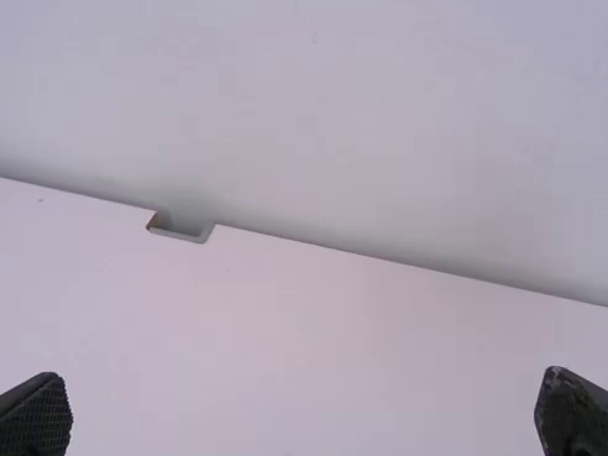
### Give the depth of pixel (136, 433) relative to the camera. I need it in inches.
roughly 13.3 inches

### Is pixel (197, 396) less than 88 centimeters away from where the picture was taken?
yes

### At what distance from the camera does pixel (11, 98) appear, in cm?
roughly 48.7 centimeters

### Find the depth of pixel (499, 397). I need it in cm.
roughly 37.8 centimeters

